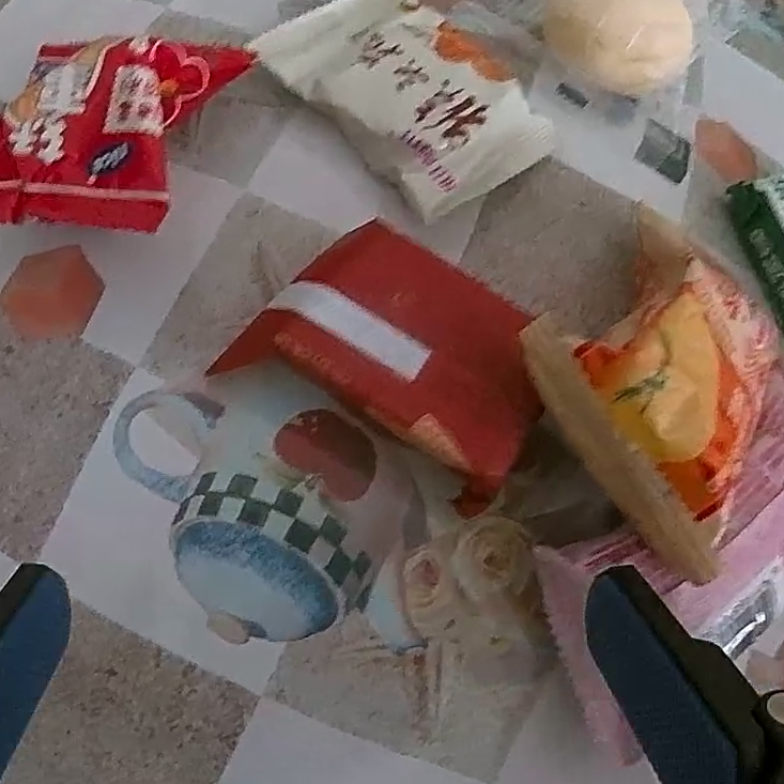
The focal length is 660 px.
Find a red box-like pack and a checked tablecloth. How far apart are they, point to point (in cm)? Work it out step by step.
Red box-like pack: pixel (392, 350), depth ≈ 14.9 cm
Checked tablecloth: pixel (167, 724), depth ≈ 14.5 cm
Gap across the image ≈ 10.7 cm
Depth gap = 14.9 - 14.5 = 0.4 cm
Straight-line distance = √(gap across the image² + depth gap²) = √(10.7² + 0.4²) = 10.7 cm
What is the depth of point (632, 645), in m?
0.090
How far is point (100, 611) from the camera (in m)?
0.152
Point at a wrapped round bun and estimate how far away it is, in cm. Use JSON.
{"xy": [616, 24], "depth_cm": 17.9}
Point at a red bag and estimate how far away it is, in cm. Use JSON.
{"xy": [71, 136], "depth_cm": 14.8}
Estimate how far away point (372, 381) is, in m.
0.148
